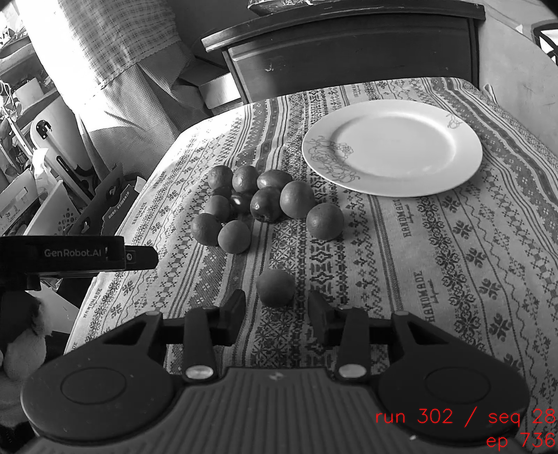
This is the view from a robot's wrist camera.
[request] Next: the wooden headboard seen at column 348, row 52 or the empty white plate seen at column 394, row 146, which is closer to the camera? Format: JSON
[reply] {"answer": "empty white plate"}
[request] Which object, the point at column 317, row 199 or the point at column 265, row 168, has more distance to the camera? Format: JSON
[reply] {"answer": "point at column 265, row 168"}
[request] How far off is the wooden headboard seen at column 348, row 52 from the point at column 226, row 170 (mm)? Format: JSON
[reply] {"answer_mm": 294}
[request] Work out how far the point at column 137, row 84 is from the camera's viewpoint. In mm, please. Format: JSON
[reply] {"answer_mm": 469}
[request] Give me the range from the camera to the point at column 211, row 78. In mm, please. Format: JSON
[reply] {"answer_mm": 644}
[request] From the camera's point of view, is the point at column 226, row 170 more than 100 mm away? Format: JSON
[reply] {"answer": true}
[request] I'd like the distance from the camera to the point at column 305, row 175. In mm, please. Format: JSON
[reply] {"answer_mm": 269}
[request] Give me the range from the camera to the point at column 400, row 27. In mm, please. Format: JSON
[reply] {"answer_mm": 279}
